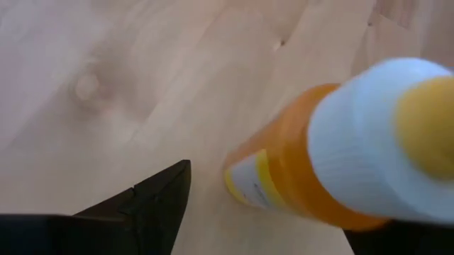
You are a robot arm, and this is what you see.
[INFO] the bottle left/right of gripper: right
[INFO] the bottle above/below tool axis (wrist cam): 43 mm up
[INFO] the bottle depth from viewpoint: 40 mm
